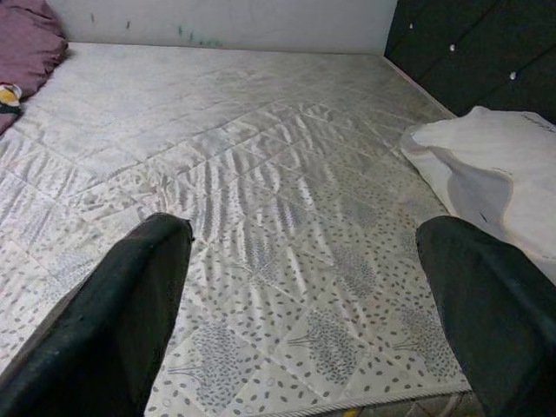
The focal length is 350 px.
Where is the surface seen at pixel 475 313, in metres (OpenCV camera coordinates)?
(0.043, 0.023, 0.077)

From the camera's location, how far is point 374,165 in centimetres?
83.3

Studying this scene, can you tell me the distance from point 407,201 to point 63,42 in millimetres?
1116

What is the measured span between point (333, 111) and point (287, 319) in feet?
2.269

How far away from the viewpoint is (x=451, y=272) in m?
0.087

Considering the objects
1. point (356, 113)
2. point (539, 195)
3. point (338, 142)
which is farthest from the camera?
point (356, 113)

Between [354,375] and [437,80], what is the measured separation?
101.6 cm

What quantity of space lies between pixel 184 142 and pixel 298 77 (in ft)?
1.788

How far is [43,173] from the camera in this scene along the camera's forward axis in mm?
690

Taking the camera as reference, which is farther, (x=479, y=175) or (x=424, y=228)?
(x=479, y=175)

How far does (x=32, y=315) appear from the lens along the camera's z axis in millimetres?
466

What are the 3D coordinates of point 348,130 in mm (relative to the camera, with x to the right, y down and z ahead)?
(185, -199, 945)

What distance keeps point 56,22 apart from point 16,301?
107.8cm

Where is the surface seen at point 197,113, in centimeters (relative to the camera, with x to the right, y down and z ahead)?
(-21.3, -24.2, 93.2)

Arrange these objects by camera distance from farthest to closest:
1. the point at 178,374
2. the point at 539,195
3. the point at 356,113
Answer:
the point at 356,113, the point at 539,195, the point at 178,374

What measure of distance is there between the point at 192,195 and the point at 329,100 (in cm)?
59.1

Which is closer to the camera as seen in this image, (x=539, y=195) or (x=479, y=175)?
(x=539, y=195)

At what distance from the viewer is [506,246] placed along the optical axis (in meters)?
0.078

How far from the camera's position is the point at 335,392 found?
43.0cm

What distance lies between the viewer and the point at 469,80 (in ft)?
3.325

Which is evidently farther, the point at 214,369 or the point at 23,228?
the point at 23,228

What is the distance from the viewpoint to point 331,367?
1.485ft

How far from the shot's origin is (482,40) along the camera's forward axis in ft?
3.155
